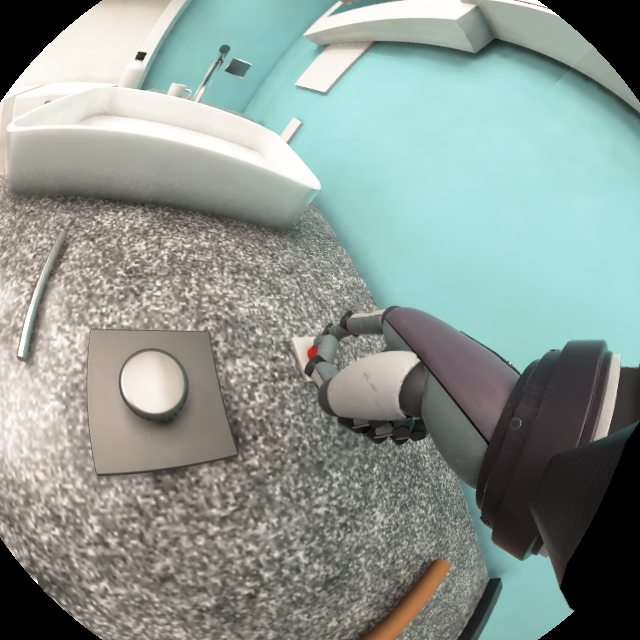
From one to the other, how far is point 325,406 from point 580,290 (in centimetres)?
36.3

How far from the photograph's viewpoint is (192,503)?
99 mm

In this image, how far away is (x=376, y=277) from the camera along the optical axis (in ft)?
1.432

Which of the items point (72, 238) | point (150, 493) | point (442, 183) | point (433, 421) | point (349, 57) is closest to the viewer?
point (433, 421)

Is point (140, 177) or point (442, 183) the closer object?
point (140, 177)

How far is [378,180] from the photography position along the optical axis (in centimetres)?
42.8

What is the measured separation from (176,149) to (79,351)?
21.7 centimetres

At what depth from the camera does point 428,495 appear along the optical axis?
0.211 m

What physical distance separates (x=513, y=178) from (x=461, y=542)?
0.560 metres

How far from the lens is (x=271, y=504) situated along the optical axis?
0.419 feet

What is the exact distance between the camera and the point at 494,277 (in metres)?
0.273

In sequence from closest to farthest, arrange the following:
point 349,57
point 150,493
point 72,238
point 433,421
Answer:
point 433,421
point 150,493
point 72,238
point 349,57

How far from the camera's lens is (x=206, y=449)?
12.2cm

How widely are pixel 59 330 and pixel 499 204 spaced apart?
1.740 ft

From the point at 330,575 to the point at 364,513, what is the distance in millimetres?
69

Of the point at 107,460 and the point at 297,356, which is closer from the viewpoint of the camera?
the point at 107,460

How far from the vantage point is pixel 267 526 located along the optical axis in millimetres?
115

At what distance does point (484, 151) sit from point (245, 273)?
43.7 cm

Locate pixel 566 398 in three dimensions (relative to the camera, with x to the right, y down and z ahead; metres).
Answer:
(0.049, 0.016, 0.026)

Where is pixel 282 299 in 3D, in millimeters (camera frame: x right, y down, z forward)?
(-42, -23, 261)

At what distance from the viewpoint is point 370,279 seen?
447 millimetres

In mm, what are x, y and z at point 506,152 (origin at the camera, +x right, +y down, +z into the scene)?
(310, -278, 225)
